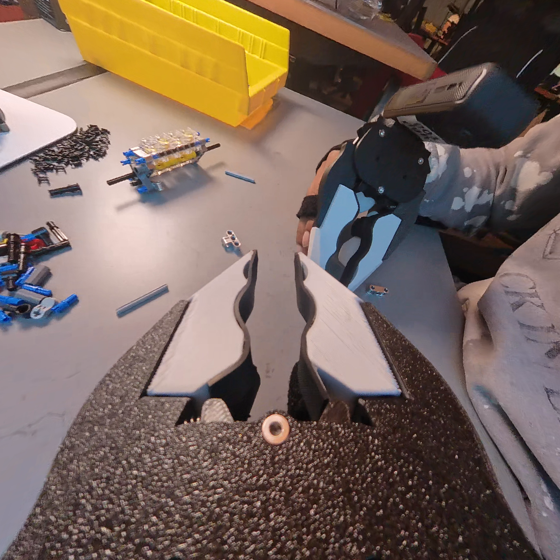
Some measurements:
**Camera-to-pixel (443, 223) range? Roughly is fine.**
roughly 36 cm

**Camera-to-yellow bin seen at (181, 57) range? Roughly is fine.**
roughly 33 cm

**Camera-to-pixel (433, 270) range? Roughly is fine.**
roughly 31 cm

